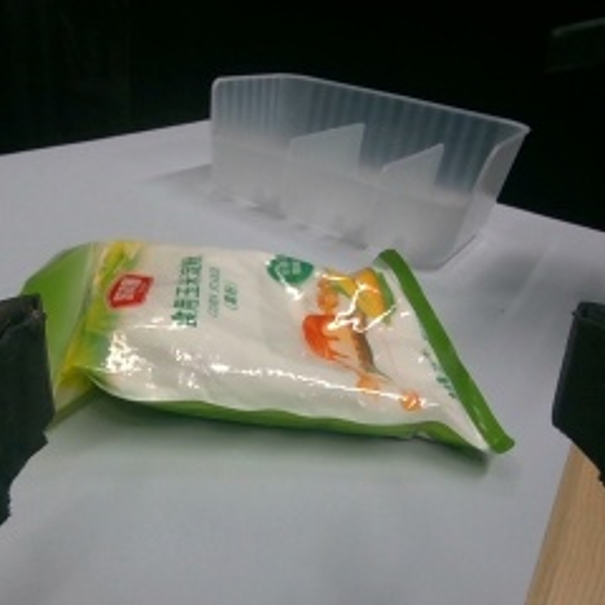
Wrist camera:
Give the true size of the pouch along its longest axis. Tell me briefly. Around 0.177 meters long.
